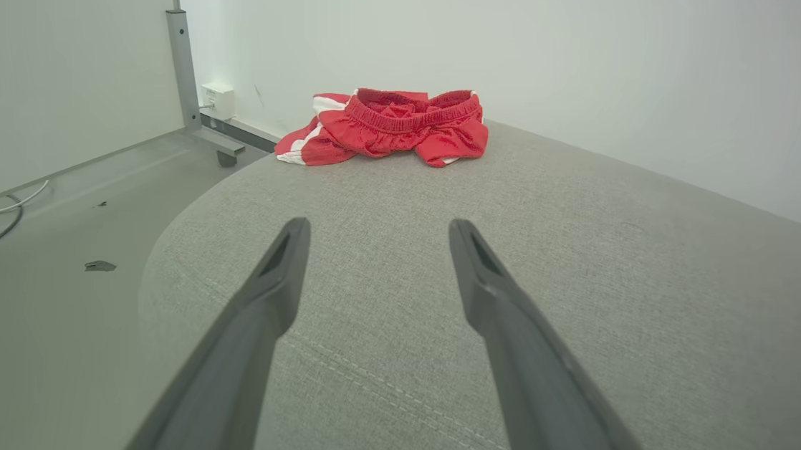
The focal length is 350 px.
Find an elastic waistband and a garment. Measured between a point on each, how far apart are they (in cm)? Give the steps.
Elastic waistband: pixel (421, 120), depth ≈ 38.5 cm
Garment: pixel (370, 122), depth ≈ 36.3 cm
Difference in the image plane ≈ 5.8 cm
Depth difference = 38.5 - 36.3 = 2.2 cm
Distance = √(difference in the image plane² + depth difference²) = √(5.8² + 2.2²) = 6.2 cm
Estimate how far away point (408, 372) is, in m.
0.22
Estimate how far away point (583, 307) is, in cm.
24.6
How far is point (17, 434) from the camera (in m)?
0.39
